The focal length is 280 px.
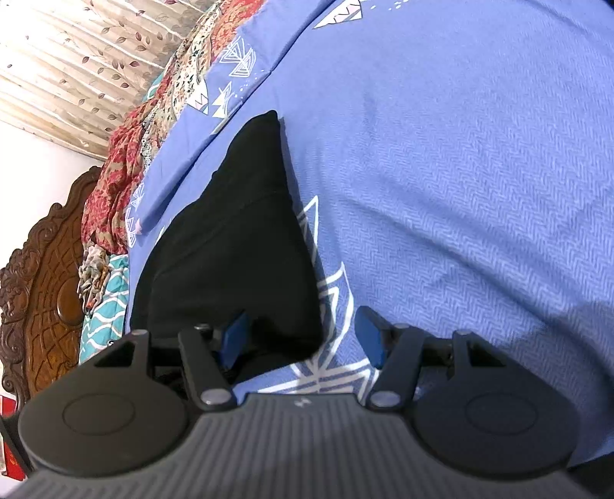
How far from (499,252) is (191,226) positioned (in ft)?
0.798

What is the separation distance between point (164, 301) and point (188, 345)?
16.8 cm

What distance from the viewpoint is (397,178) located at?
148 mm

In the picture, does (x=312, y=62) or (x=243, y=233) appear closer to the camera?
(x=243, y=233)

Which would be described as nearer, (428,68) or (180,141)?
(428,68)

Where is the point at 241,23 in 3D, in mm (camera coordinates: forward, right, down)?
(445, -118, -452)

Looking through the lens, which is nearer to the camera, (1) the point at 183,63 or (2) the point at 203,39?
(2) the point at 203,39

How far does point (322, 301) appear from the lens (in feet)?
0.565

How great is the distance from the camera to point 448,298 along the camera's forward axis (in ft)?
0.362

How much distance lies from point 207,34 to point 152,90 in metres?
0.719

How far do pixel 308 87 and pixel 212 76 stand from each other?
1.135ft

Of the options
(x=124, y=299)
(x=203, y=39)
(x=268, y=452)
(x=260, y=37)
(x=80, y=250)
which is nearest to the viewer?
(x=268, y=452)

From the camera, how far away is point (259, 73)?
0.423 m

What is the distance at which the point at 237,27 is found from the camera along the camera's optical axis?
1.476 ft

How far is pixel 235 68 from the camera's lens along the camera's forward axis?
46.8 centimetres

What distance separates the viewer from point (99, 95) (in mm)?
1083

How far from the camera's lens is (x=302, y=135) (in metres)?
0.252

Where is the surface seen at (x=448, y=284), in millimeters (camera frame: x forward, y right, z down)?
(112, 64, 17)

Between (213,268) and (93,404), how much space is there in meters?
0.164

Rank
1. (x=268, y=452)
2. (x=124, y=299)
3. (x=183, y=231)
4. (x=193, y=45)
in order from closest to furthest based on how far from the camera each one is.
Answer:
(x=268, y=452) < (x=183, y=231) < (x=193, y=45) < (x=124, y=299)

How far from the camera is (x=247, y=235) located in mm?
200

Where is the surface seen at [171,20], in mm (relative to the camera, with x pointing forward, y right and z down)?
(884, -570, -1002)

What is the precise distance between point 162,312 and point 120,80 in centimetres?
145.2
